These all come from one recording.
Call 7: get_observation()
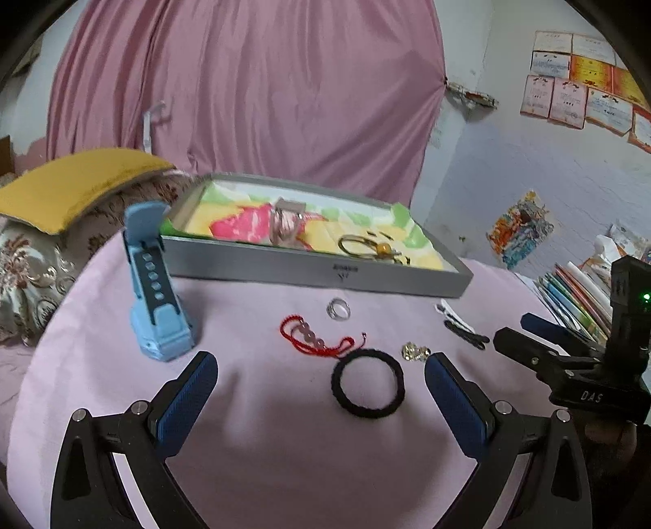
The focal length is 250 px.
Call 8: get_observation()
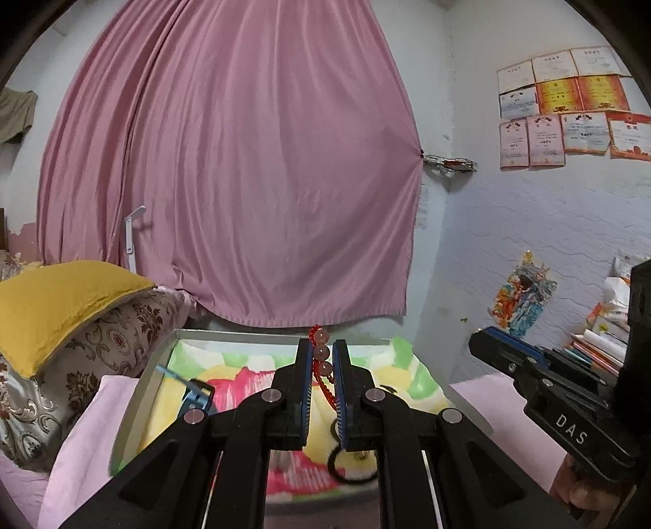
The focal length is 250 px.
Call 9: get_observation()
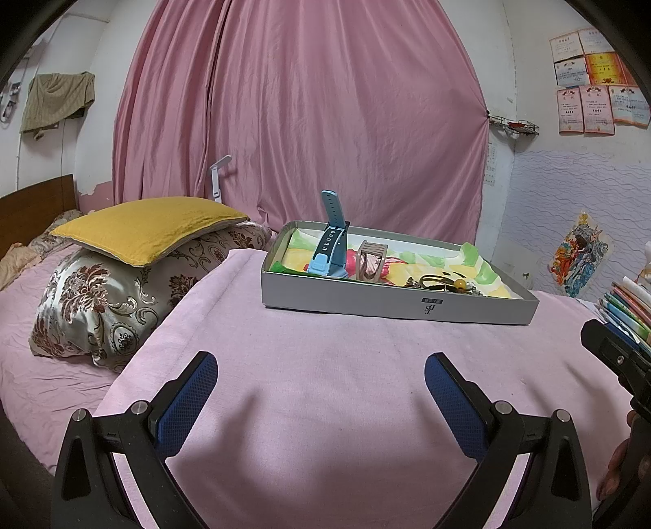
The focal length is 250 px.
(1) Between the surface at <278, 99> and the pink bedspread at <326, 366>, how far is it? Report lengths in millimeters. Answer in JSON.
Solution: {"value_mm": 1399}
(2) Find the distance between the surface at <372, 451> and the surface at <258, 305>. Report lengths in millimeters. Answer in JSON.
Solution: {"value_mm": 168}
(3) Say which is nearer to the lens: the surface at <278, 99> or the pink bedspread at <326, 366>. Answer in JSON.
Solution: {"value": "pink bedspread at <326, 366>"}
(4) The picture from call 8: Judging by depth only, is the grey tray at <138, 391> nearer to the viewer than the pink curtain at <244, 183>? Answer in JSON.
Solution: {"value": true}
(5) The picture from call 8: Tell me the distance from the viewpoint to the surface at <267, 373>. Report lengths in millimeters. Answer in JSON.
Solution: {"value_mm": 305}
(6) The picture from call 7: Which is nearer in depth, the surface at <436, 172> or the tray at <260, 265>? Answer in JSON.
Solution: {"value": "tray at <260, 265>"}
